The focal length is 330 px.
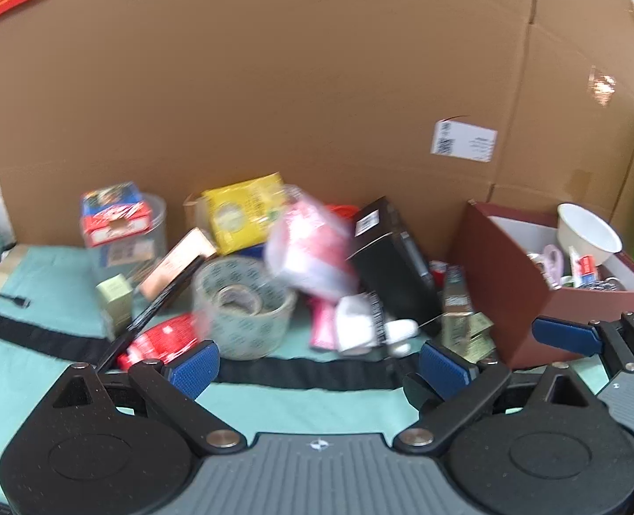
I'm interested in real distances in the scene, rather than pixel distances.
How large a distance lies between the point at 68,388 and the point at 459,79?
0.39m

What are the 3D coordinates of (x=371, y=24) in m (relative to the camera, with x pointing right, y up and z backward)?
(0.053, 0.229, -0.259)

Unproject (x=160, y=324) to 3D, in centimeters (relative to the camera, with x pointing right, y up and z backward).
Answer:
(-13.8, -5.9, -26.1)

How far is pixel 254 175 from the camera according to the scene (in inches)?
13.39

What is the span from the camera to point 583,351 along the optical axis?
5.68 inches

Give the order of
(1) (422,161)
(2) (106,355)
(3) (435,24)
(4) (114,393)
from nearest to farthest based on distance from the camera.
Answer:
(4) (114,393), (2) (106,355), (3) (435,24), (1) (422,161)

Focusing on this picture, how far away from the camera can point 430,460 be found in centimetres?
5.0

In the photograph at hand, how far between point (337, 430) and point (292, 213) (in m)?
0.18

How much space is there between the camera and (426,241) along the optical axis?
40.7cm

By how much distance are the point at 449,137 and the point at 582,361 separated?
1.045ft

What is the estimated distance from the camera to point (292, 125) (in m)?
0.32

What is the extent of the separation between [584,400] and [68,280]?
17.21 inches

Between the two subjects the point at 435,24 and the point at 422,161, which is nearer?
the point at 435,24

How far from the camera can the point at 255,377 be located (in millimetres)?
250

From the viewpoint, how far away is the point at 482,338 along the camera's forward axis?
0.29 meters

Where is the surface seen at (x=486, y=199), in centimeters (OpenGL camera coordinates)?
(22.0, 7.7, -38.1)

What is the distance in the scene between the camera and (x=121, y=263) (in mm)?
289

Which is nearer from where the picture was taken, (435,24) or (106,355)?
(106,355)

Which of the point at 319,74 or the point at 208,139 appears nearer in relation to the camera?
the point at 319,74

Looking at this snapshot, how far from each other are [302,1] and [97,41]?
21.8cm

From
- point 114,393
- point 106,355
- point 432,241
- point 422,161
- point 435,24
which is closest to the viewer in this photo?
point 114,393

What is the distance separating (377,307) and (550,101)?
0.35 metres

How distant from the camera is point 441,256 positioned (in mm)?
423
